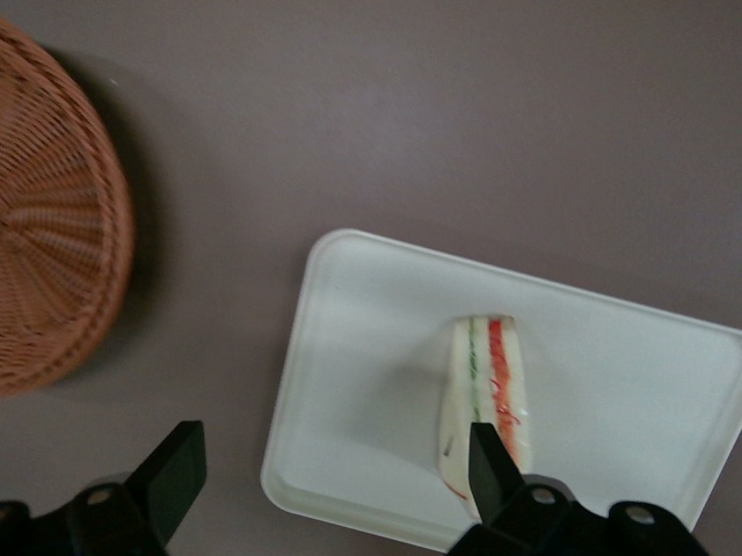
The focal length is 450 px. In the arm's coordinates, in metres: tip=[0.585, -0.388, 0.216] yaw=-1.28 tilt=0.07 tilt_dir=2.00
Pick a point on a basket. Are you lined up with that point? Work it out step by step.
Basket: at (65, 205)
Where the gripper would land: (376, 302)
Error right in the image ≈ -0.249 m
Error up in the image ≈ 0.083 m
Image right, in the arm's axes = (cos(yaw), sin(yaw)) = (cos(-1.28), sin(-1.28)) = (0.287, -0.958)
Image up, in the arm's axes = (-sin(yaw), cos(yaw)) = (0.958, 0.287)
Move = error right × image right + error up × image up = -0.249 × (0.287, -0.958) + 0.083 × (0.958, 0.287) = (0.008, 0.262) m
Goal = tip + move = (0.585, -0.388) + (0.008, 0.262) = (0.593, -0.126) m
Length of the move = √(0.008² + 0.262²) = 0.262 m
Lined up (within 0.02 m)? 0.262 ≥ 0.02, so no
